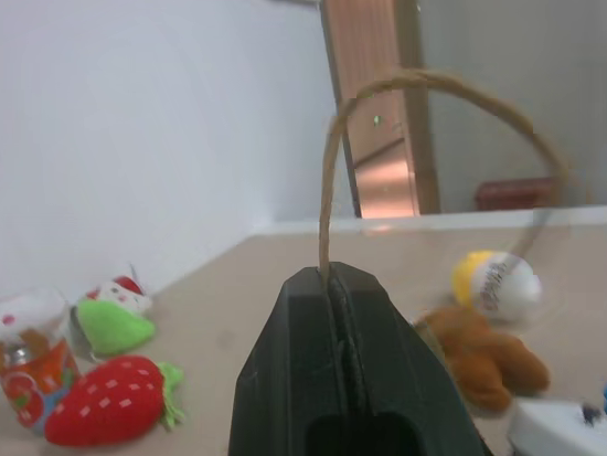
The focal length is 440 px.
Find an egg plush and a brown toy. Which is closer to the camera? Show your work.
Egg plush: pixel (498, 284), depth ≈ 41.6 cm
Brown toy: pixel (490, 362), depth ≈ 33.1 cm
Comparison: 33.1 < 41.6
Closer to the camera: brown toy
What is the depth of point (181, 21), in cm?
82.0
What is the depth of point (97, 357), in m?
0.55
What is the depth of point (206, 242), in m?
0.85
